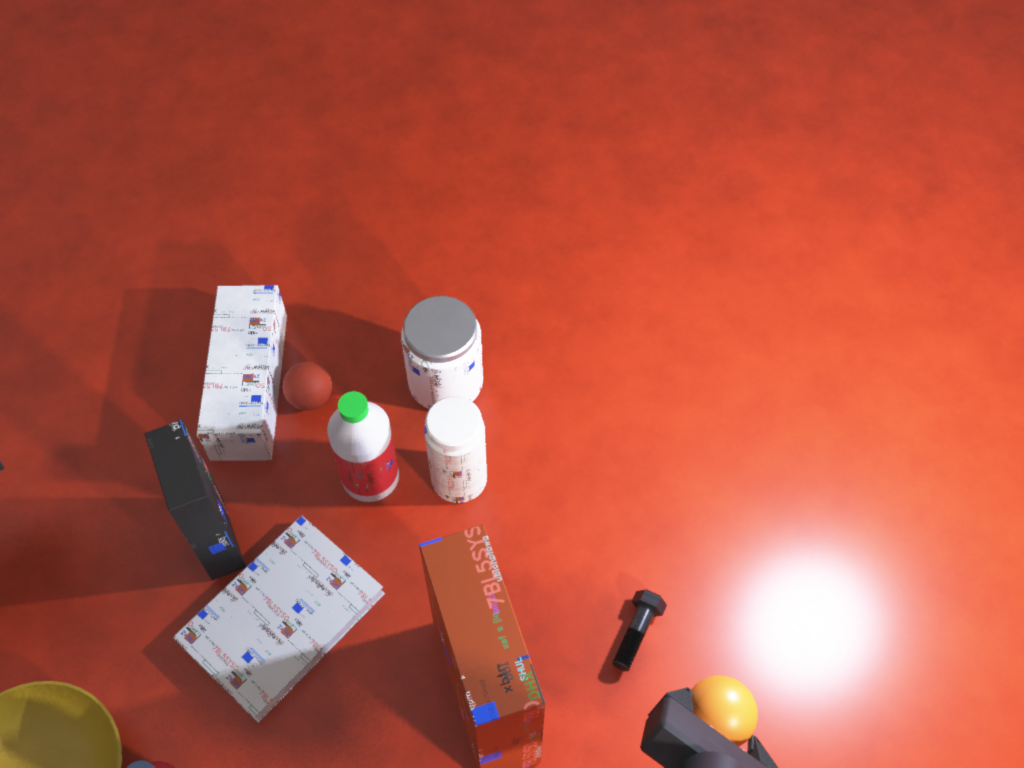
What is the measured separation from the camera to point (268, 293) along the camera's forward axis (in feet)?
4.550

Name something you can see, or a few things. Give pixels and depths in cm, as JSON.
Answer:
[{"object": "box", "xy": [243, 374], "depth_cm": 133.1}]

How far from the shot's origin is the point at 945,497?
132.6cm

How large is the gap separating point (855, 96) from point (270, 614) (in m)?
1.050

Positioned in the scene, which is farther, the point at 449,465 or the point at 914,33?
the point at 914,33

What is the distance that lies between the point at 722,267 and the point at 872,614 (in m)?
0.471

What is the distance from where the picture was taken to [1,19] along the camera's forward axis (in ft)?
5.619

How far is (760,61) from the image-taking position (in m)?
1.666

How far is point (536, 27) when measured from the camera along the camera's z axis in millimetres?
1701

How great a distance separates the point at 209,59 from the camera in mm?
1671

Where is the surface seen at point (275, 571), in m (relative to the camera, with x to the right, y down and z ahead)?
(-0.254, 0.201, 1.261)

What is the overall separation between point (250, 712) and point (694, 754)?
0.471 metres

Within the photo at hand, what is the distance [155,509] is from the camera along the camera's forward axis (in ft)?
4.334

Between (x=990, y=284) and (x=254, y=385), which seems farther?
(x=990, y=284)

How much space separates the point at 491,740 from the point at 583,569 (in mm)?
289

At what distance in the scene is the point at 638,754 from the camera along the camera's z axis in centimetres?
118.4

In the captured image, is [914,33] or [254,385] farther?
[914,33]

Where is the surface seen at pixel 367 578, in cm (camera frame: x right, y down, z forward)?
(-15.4, 20.8, 125.7)
